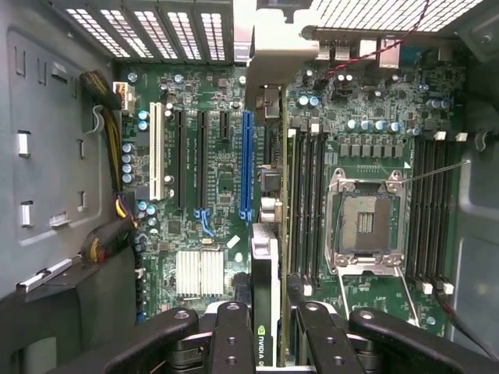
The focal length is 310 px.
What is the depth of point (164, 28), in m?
0.206
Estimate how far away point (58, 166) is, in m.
0.196
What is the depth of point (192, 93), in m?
0.281
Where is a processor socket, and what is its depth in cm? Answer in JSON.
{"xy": [366, 214], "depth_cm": 29.5}
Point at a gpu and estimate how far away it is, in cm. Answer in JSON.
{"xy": [264, 273], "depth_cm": 12.8}
